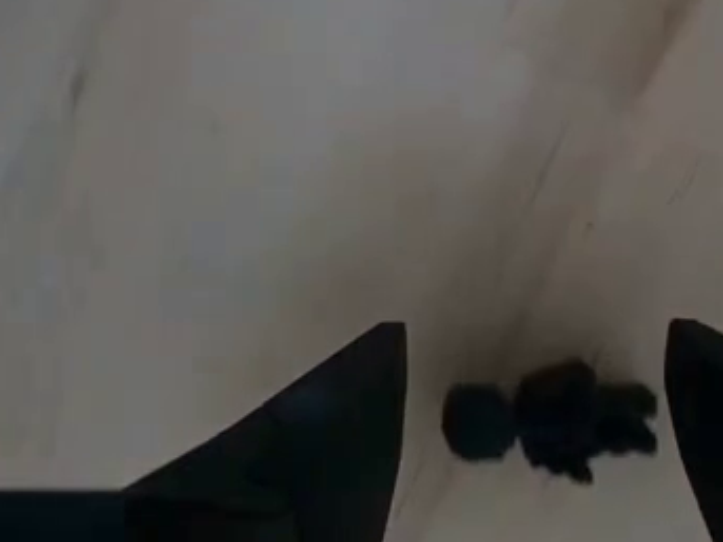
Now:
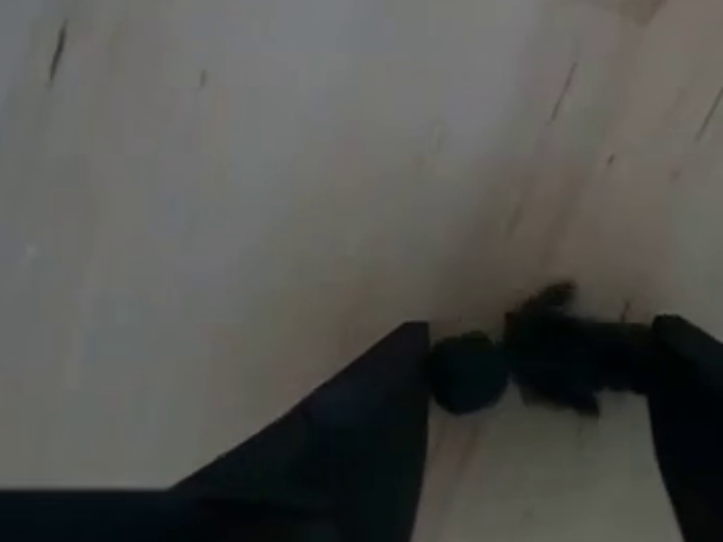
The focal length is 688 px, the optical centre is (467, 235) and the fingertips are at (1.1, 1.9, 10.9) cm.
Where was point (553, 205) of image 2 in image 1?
[530, 270]
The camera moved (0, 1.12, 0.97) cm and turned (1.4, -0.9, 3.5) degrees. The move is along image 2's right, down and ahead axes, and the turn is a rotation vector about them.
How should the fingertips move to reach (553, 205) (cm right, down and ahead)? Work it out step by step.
Same point in image 1: (530, 270)
Lens distortion: small
Corrected for the turn = (530, 270) rotated by (-1.4, 0.9, -3.5) degrees = (544, 283)
Shift in y = 283 - 205 = 78 px
Pixels from centre = 283 - 235 = 48 px
Depth = (focal length · move down - pixels from centre · move ahead) / shift = (688 · 1.12 - 48 · 0.97) / 78 = (770.56 - 46.56) / 78 = 724 / 78 = 9.3 cm
Right of the camera = (x - centre x) · depth / focal length = (553 - 467) · 9.3 / 688 = 1.2 cm
Down from the camera = (y - centre y) · depth / focal length = (205 - 235) · 9.3 / 688 = -0.4 cm
From the fingertips = (right, down, depth) - fingertips = (1.2, -0.4, 9.3) - (1.1, 1.9, 10.9) = (0.1, -2.3, -1.6) cm
Between the fingers? no
